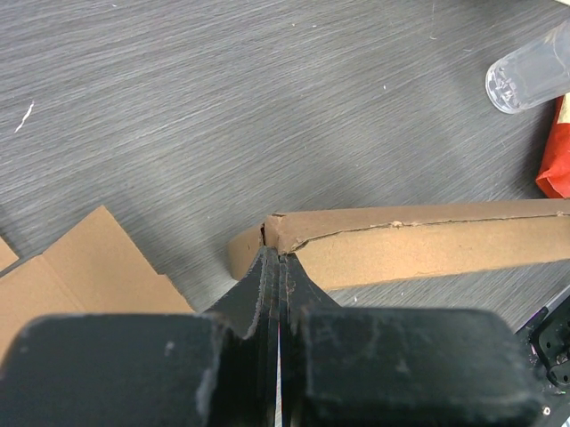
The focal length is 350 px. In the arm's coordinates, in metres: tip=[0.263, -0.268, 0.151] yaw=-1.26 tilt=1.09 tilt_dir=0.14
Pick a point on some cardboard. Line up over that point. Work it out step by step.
Cardboard: at (347, 248)
Where the gripper would land: (226, 269)
Error right in the image ≈ 0.032 m
Error up in the image ≈ 0.005 m
Image right, in the arm's axes = (cos(yaw), sin(yaw)) = (cos(-1.26), sin(-1.26)) = (0.306, -0.952)
Image up, in the arm's axes = (-sin(yaw), cos(yaw)) = (0.952, 0.306)
Move = error right × image right + error up × image up = 0.032 × (0.306, -0.952) + 0.005 × (0.952, 0.306) = (0.015, -0.029) m
Goal = tip + move = (0.263, -0.268) + (0.015, -0.029) = (0.278, -0.297) m
Length of the move = √(0.015² + (-0.029)²) = 0.033 m
Already lined up (within 0.02 m)? 0.033 ≥ 0.02, so no
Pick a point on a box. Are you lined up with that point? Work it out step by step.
Box: at (93, 270)
Where the gripper would land: (226, 269)
Error right in the image ≈ -0.091 m
Error up in the image ≈ -0.002 m
Image right, in the arm's axes = (cos(yaw), sin(yaw)) = (cos(-1.26), sin(-1.26)) = (0.306, -0.952)
Image up, in the arm's axes = (-sin(yaw), cos(yaw)) = (0.952, 0.306)
Move = error right × image right + error up × image up = -0.091 × (0.306, -0.952) + (-0.002) × (0.952, 0.306) = (-0.030, 0.086) m
Goal = tip + move = (0.263, -0.268) + (-0.030, 0.086) = (0.233, -0.182) m
Length of the move = √((-0.030)² + 0.086²) = 0.091 m
Lined up (within 0.02 m)? 0.091 ≥ 0.02, so no
